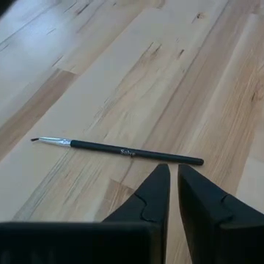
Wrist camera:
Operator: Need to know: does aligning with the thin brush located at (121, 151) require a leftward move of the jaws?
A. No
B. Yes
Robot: B
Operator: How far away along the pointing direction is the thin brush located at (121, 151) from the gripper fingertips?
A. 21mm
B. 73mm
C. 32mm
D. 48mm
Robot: B
